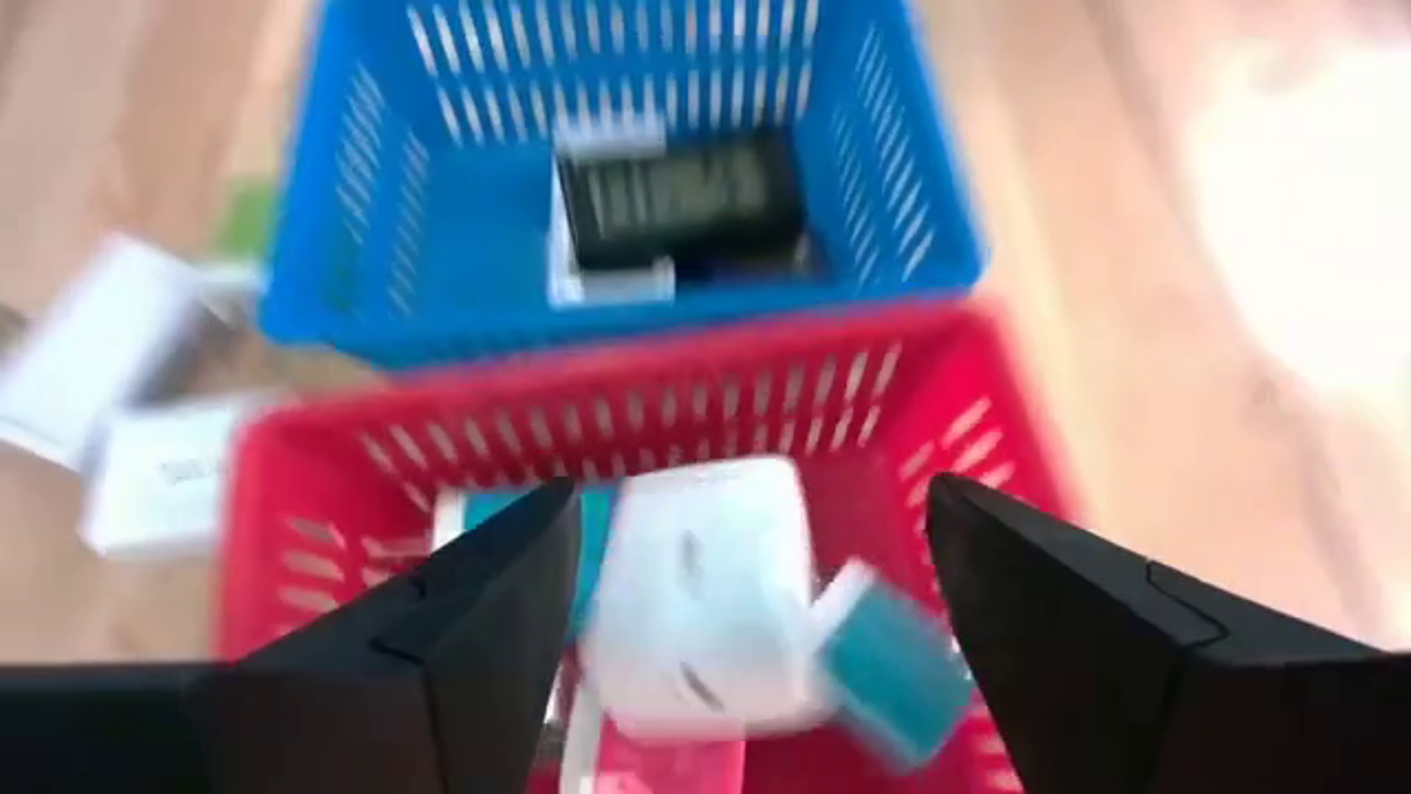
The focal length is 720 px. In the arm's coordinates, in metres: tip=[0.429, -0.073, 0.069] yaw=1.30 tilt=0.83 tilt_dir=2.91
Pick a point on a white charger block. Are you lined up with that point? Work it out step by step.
White charger block: pixel (697, 636)
Spot straight below the gripper: (765, 558)
Gap right in the image ≈ -0.013 m
Gap up in the image ≈ -0.014 m
Image right, in the arm's axes = (cos(yaw), sin(yaw)) = (cos(1.30), sin(1.30)) = (0.267, 0.964)
Image up, in the arm's axes = (-sin(yaw), cos(yaw)) = (-0.964, 0.267)
Move = gap right * image right + gap up * image up = -0.013 * (0.267, 0.964) + (-0.014) * (-0.964, 0.267) = (0.010, -0.016) m
Goal = tip + move = (0.429, -0.073) + (0.010, -0.016) = (0.439, -0.089) m
Length of the move = sqrt(0.010^2 + (-0.016)^2) = 0.019 m
Lined up (within 0.02 m)? 0.019 < 0.02, so yes
